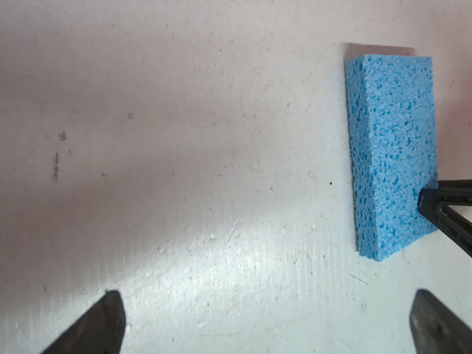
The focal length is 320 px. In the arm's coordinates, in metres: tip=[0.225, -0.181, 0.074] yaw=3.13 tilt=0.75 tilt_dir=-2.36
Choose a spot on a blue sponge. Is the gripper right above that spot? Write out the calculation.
Blue sponge: pixel (388, 82)
Going straight down, the gripper lands at: (187, 252)
Offset right in the image ≈ 0.126 m
Offset up in the image ≈ 0.084 m
Image right, in the arm's axes = (cos(yaw), sin(yaw)) = (cos(3.13), sin(3.13)) = (-1.000, 0.012)
Image up, in the arm's axes = (-sin(yaw), cos(yaw)) = (-0.012, -1.000)
Move = offset right · image right + offset up · image up = 0.126 · (-1.000, 0.012) + 0.084 · (-0.012, -1.000) = (-0.127, -0.082) m
Target = tip + move = (0.225, -0.181) + (-0.127, -0.082) = (0.098, -0.263) m
Distance to move = √((-0.127)² + (-0.082)²) = 0.151 m
Lined up (within 0.02 m)? 0.151 ≥ 0.02, so no
